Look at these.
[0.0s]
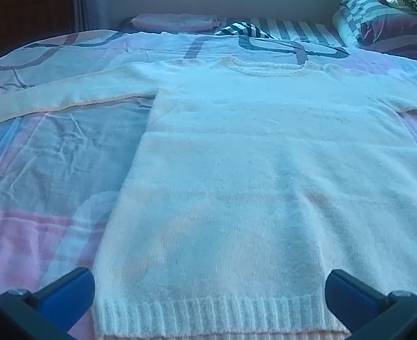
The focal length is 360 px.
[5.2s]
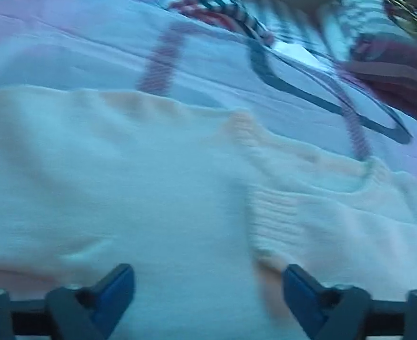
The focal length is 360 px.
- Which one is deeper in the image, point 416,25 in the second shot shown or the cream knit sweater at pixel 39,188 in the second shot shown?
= point 416,25 in the second shot shown
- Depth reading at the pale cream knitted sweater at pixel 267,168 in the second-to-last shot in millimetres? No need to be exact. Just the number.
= 384
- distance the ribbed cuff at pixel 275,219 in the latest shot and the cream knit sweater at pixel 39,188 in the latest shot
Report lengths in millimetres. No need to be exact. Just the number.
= 156
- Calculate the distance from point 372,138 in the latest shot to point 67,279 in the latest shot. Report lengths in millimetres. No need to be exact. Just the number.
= 374
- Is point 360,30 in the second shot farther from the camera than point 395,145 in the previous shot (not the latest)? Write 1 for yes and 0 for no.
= 1
